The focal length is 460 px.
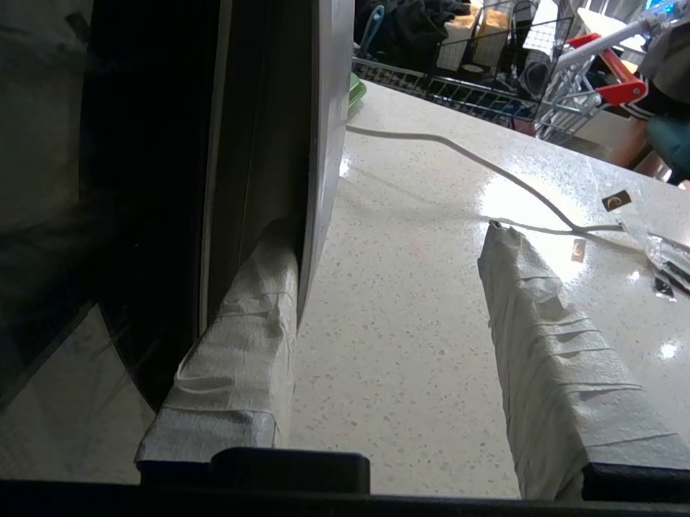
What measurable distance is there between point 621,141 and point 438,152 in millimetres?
1959

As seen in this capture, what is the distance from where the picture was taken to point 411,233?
422mm

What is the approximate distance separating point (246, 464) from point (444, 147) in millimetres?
542

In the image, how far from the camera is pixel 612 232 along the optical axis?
51.6 centimetres

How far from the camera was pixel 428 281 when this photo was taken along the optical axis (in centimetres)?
38.0

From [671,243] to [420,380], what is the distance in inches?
15.38

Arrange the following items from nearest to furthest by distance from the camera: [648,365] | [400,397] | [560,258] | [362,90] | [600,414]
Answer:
[600,414] < [400,397] < [648,365] < [560,258] < [362,90]

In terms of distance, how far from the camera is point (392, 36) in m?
1.001

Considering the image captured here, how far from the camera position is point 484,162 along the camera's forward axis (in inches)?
21.91

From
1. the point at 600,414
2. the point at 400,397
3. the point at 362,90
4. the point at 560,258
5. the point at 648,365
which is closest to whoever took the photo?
the point at 600,414

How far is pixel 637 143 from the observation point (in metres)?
1.955

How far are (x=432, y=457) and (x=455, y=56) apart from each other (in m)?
0.966

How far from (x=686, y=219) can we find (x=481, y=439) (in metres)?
0.494

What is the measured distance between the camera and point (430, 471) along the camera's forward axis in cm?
26.3

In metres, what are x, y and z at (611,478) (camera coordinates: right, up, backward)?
(0.038, -0.031, -0.065)

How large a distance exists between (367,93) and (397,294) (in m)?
0.363

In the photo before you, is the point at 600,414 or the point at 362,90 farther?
the point at 362,90

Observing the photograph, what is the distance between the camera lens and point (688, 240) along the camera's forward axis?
1.785 ft

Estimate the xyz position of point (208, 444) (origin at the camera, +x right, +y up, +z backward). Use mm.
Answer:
(-20, -28, -69)

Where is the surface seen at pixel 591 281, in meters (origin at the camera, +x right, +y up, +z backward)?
(0.235, -0.021, -0.437)

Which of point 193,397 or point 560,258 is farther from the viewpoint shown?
point 560,258

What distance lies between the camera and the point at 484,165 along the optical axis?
0.554 m

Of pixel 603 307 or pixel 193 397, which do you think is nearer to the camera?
pixel 193 397
